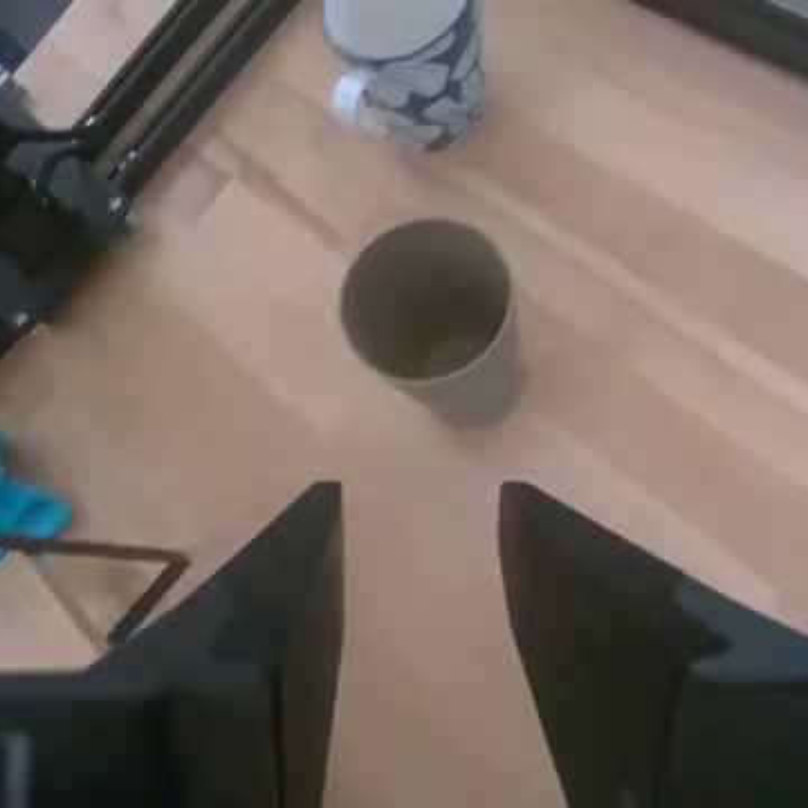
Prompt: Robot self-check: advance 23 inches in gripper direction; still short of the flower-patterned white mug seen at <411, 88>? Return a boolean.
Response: false

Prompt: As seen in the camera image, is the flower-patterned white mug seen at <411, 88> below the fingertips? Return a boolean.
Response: False.

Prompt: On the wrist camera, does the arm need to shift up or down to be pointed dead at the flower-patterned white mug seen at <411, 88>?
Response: Shift up, then it points at the flower-patterned white mug seen at <411, 88>.

